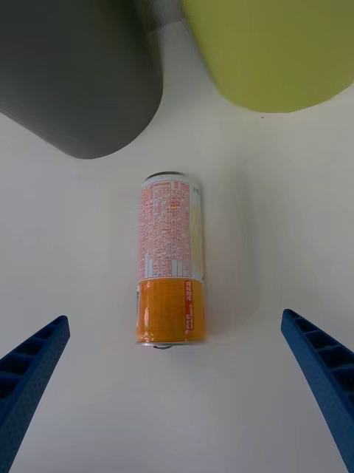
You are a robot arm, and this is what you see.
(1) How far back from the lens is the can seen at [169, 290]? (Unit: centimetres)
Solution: 20.4
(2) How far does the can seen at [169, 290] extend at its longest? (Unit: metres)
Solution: 0.130
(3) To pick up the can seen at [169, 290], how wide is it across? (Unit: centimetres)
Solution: 5.0
